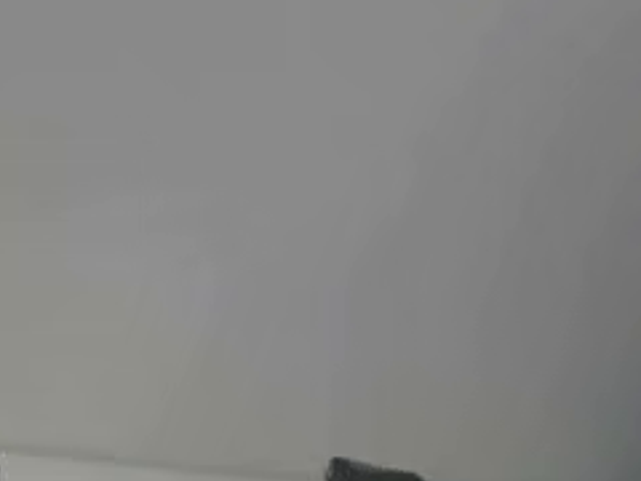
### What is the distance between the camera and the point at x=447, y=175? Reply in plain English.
Looks like 65.9 cm.

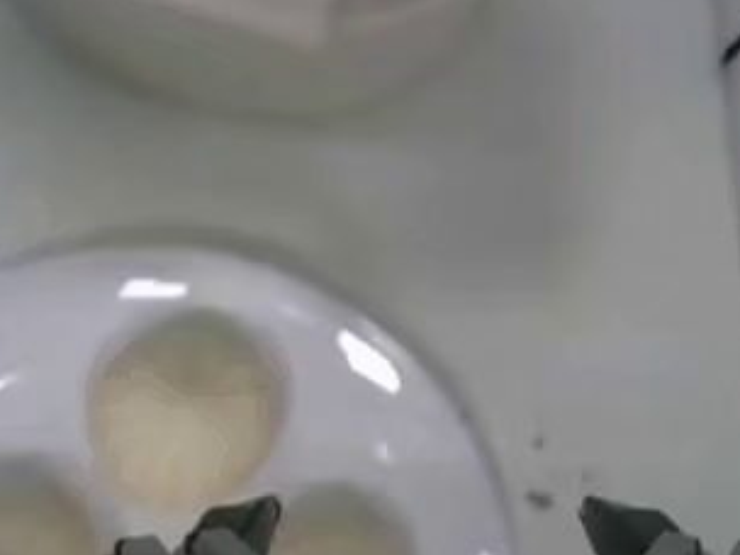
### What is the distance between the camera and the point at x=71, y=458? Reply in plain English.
Looks like 33.5 cm.

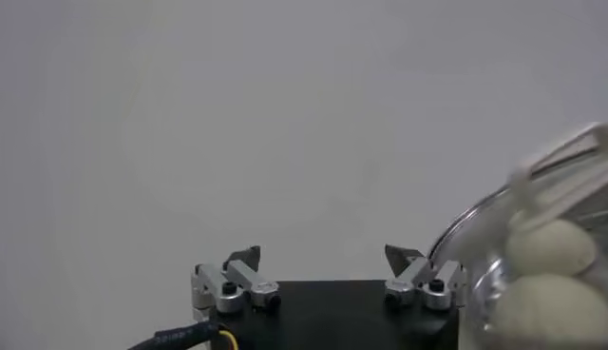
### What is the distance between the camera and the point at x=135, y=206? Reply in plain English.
Looks like 59.1 cm.

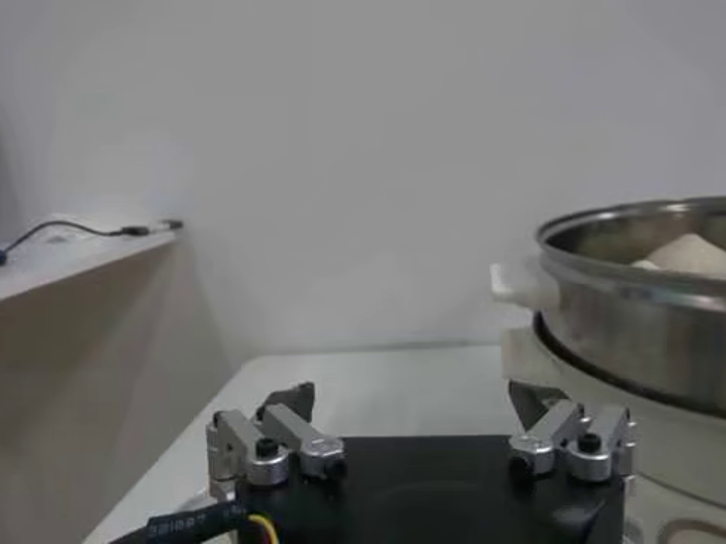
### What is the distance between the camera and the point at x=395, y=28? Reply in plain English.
Looks like 62.8 cm.

